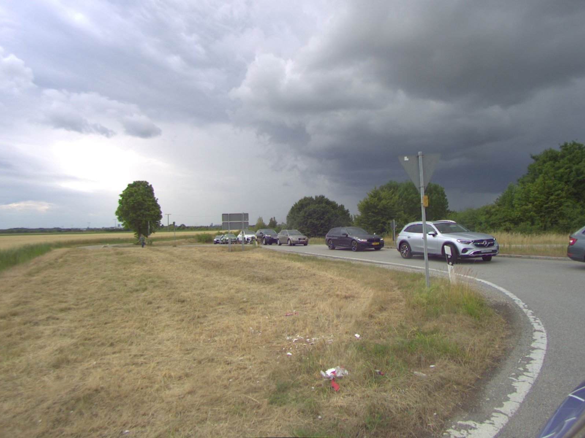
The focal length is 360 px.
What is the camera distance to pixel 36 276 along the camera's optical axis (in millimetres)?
13416

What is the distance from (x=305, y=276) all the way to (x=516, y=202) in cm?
3598

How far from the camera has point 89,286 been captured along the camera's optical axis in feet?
35.4

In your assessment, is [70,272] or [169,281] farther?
[70,272]

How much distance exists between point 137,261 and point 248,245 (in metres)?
13.0

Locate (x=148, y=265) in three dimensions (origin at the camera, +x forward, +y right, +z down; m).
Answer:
(16.85, -6.71, 2.11)

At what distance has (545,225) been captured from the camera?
3606 cm

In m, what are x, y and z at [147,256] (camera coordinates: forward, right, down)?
(22.98, -9.21, 2.31)

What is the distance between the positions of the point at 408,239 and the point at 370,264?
147 inches

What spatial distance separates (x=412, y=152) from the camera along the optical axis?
6874mm

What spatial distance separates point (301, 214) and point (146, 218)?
81.7 ft

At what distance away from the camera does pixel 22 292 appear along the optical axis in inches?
372

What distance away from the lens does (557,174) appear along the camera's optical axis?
123 feet

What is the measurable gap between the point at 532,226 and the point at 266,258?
29.1m

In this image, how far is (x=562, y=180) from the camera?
1462 inches

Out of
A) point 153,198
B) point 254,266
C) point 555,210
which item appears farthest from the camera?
point 153,198

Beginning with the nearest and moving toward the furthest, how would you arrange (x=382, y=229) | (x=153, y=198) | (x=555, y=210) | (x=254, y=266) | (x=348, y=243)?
(x=254, y=266)
(x=348, y=243)
(x=555, y=210)
(x=382, y=229)
(x=153, y=198)

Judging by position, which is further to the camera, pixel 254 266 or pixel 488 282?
pixel 254 266

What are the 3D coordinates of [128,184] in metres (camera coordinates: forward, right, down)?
(47.72, -21.67, -4.38)

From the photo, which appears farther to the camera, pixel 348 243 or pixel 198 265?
pixel 348 243

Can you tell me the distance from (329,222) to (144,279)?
50.2 m

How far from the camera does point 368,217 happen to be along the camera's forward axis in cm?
4509

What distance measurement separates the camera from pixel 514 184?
3929cm
